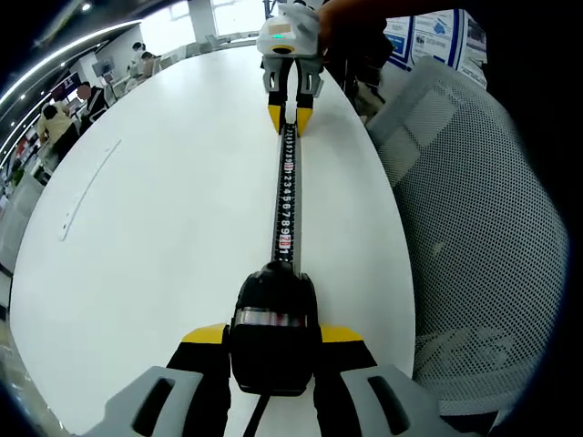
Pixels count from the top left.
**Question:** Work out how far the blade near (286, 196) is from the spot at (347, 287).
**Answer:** 11.9 cm

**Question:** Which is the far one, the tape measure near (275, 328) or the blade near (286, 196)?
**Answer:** the blade

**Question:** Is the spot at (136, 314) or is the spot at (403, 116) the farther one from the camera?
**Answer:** the spot at (403, 116)

